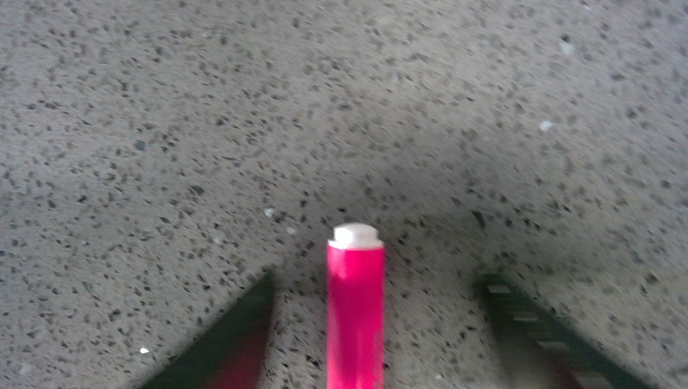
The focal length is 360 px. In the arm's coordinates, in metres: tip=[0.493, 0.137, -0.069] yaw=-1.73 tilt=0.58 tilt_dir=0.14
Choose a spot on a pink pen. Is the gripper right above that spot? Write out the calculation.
Pink pen: at (354, 247)
Spot straight below the gripper: (375, 279)
Offset right in the image ≈ -0.006 m
Offset up in the image ≈ 0.008 m
Image right, in the arm's axes = (cos(yaw), sin(yaw)) = (cos(-1.73), sin(-1.73)) = (-0.159, -0.987)
Image up, in the arm's axes = (-sin(yaw), cos(yaw)) = (0.987, -0.159)
Move = offset right × image right + offset up × image up = -0.006 × (-0.159, -0.987) + 0.008 × (0.987, -0.159) = (0.009, 0.005) m
Target = tip + move = (0.493, 0.137) + (0.009, 0.005) = (0.502, 0.142) m
Length of the move = √(0.009² + 0.005²) = 0.010 m
Lined up (within 0.02 m)? 0.010 < 0.02, so yes
